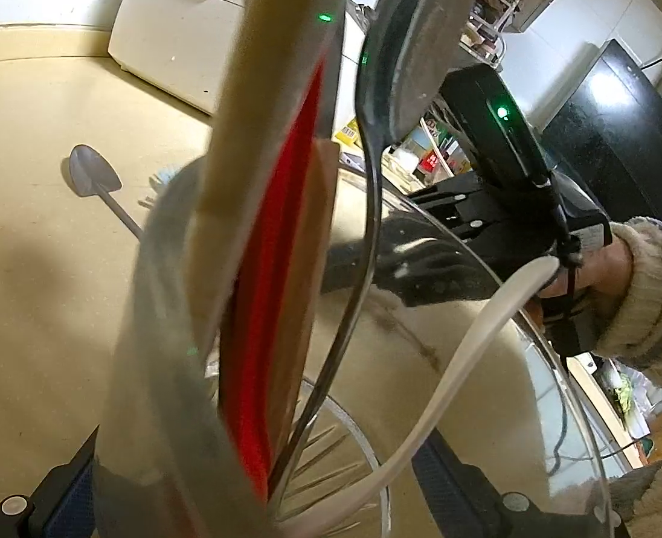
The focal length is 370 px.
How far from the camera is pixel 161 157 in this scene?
0.837ft

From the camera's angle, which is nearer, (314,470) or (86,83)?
(314,470)

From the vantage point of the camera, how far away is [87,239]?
0.154 metres

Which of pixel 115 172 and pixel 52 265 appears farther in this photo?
pixel 115 172

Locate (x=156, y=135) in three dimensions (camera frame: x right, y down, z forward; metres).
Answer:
(-0.143, -0.120, 0.279)

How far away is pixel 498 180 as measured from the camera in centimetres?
15.6

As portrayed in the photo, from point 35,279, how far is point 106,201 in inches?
2.97

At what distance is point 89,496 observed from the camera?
0.063 metres

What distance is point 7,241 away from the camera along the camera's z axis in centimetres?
12.2

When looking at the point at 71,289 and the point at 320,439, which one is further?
the point at 320,439

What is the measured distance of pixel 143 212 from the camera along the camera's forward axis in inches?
7.67

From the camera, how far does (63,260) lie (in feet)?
0.448

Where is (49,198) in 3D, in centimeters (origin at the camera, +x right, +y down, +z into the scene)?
(-14.8, -4.5, 15.6)

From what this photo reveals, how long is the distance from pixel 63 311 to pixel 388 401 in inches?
6.98

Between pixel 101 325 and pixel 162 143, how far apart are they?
201 millimetres

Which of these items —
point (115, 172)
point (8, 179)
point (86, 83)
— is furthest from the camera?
point (86, 83)

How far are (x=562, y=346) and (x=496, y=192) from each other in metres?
0.132

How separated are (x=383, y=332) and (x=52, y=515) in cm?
23.2

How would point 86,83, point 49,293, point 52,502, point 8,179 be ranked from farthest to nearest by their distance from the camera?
point 86,83, point 8,179, point 49,293, point 52,502

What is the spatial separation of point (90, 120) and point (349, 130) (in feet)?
1.618

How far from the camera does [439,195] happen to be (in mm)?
234

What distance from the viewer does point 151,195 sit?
0.695ft

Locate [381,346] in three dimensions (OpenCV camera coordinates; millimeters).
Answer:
(35, 51, 245)
